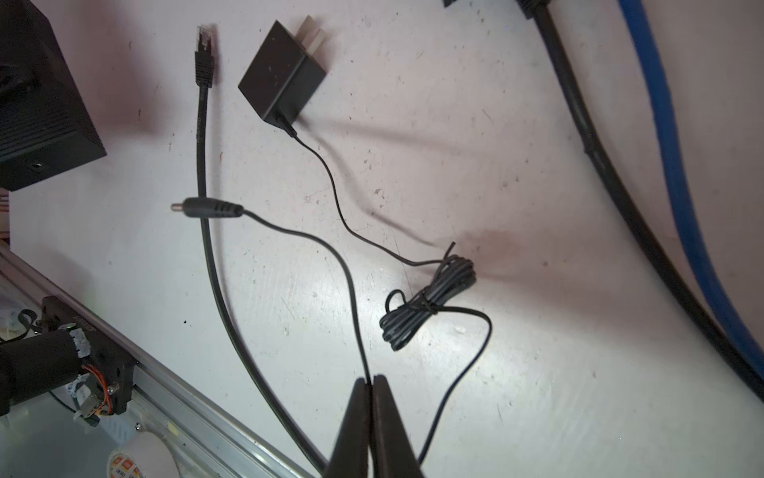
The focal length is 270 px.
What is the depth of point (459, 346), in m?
0.16
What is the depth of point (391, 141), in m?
0.17
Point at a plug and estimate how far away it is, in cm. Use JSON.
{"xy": [285, 75], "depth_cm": 16.9}
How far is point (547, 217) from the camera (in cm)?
14.0
